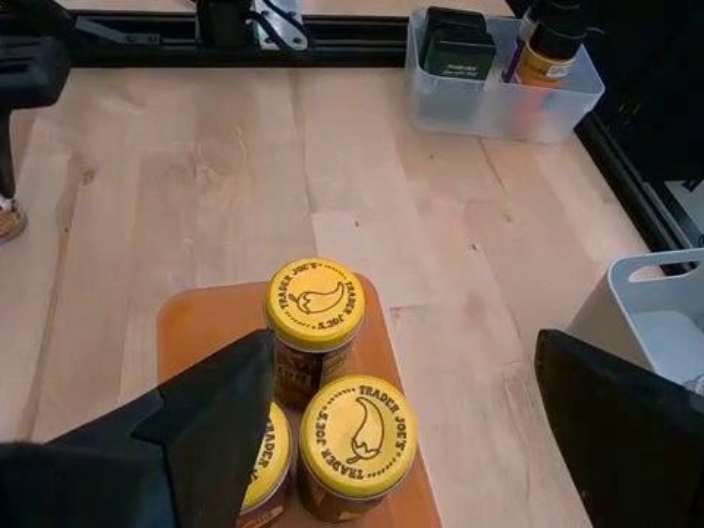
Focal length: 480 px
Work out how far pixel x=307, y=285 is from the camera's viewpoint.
23.5 cm
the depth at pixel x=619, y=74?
132.0 cm
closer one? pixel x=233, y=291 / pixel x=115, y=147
pixel x=233, y=291
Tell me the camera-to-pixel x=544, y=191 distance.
45.3 cm
